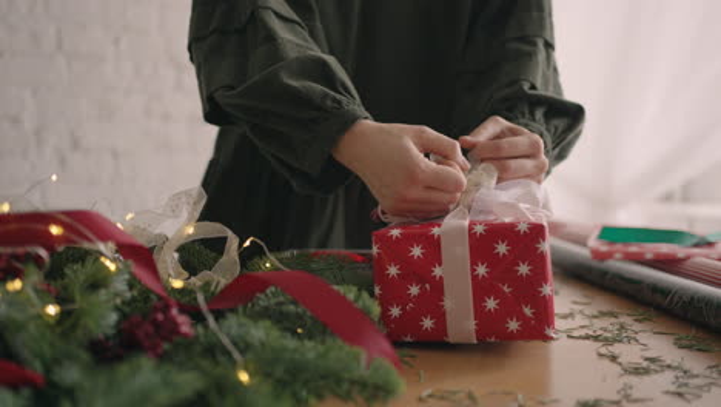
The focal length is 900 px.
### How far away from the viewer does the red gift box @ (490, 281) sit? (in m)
0.783

